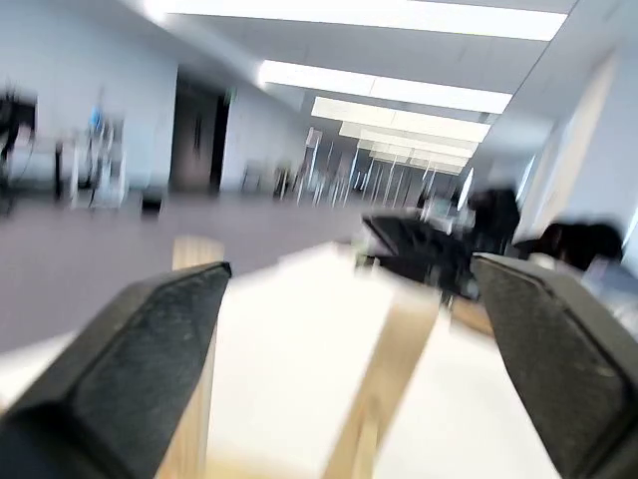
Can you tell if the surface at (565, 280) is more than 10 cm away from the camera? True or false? False
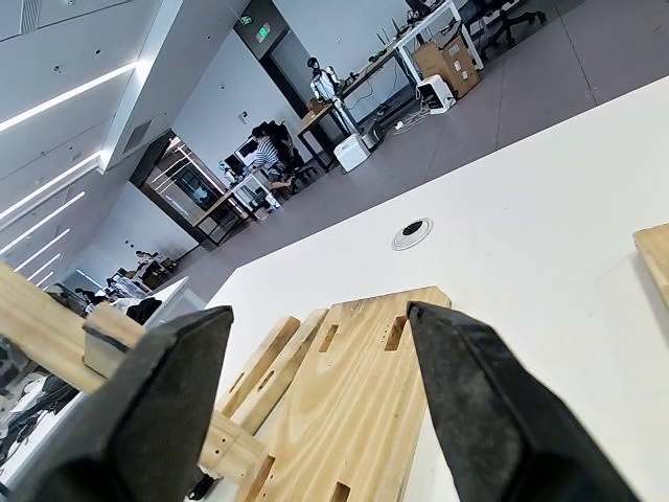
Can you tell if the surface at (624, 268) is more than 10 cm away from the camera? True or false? True
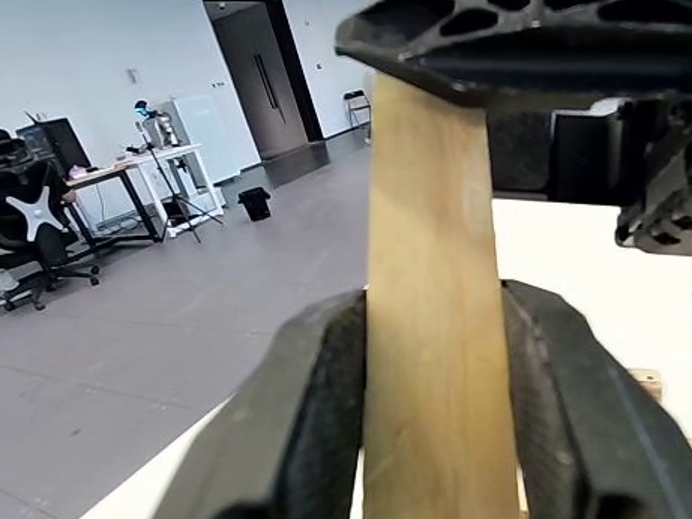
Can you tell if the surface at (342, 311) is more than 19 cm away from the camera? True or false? False
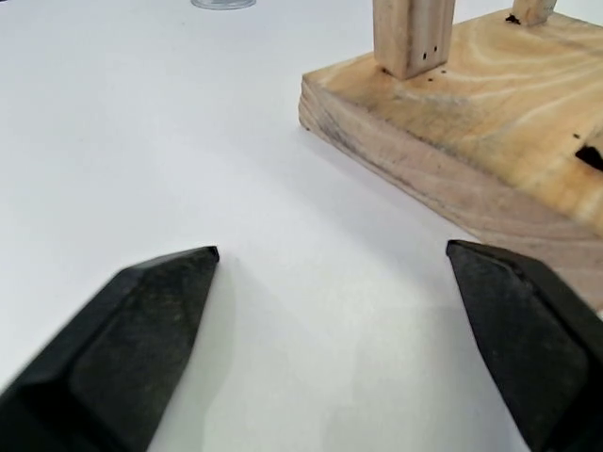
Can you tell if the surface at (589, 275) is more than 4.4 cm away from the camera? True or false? True
